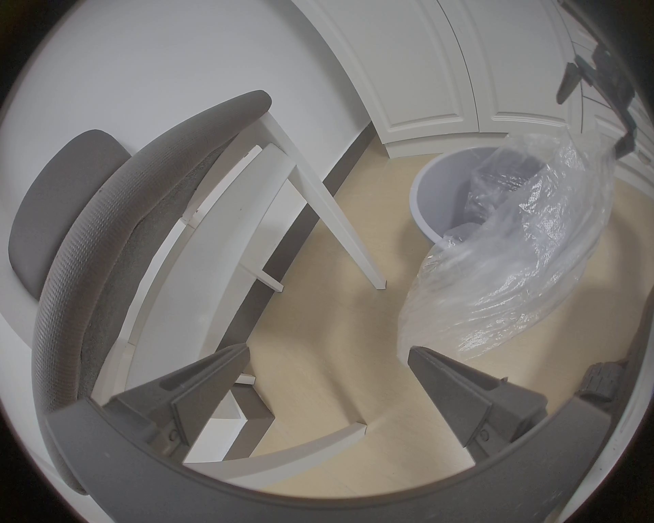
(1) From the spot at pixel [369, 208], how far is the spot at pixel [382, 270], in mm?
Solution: Around 271 mm.
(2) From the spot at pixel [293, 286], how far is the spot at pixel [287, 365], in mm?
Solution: Around 260 mm.
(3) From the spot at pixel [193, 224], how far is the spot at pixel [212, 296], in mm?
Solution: Around 398 mm.
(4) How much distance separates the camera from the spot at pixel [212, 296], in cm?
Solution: Depth: 10.2 cm.
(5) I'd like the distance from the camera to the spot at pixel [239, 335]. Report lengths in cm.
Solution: It's 56.1 cm away.
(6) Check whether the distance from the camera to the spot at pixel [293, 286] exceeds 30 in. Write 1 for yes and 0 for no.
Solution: 0
